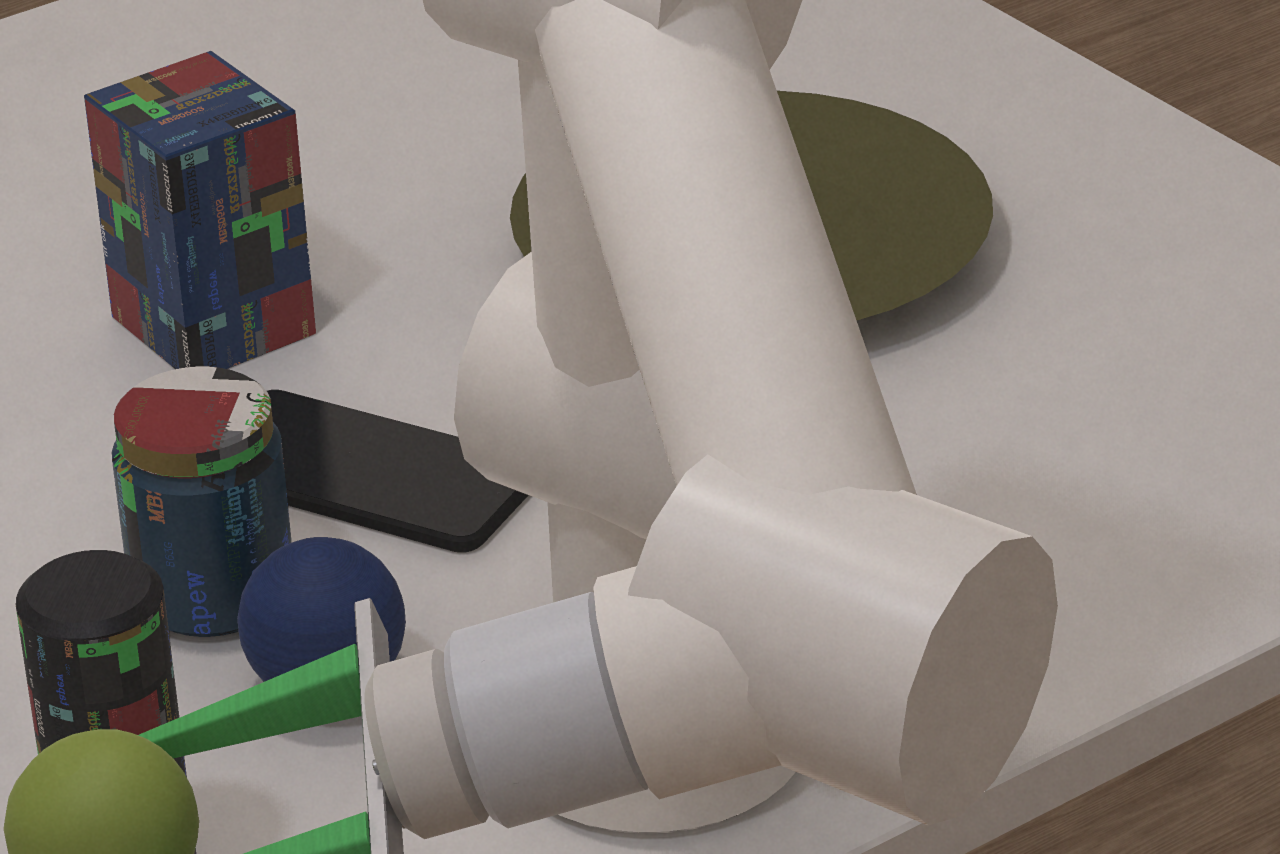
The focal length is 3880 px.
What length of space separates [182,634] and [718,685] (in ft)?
1.516

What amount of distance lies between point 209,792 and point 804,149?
0.539 m

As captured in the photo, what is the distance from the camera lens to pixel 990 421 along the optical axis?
170.9 centimetres

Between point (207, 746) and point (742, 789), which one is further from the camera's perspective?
point (742, 789)

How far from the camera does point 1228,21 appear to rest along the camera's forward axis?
373.7 cm

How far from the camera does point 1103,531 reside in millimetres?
1636

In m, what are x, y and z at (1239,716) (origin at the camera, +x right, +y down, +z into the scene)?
(0.438, 0.211, 2.833)

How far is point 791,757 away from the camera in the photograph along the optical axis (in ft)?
3.919

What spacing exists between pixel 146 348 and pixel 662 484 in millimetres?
465

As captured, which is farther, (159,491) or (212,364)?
(212,364)

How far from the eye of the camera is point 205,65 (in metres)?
1.759

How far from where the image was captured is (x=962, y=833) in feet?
4.922

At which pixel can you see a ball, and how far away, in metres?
(314, 604), 1.512 metres

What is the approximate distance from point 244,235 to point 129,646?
388 millimetres

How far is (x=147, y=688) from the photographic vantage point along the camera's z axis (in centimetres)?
140.0

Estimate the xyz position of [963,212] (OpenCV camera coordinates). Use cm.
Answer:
(15.2, -10.1, 182.6)

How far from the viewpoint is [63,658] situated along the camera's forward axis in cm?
138.2

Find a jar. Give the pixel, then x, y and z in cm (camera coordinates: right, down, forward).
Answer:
(200, 489), at (-17.6, 2.5, 154.9)

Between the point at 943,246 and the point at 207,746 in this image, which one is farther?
the point at 943,246
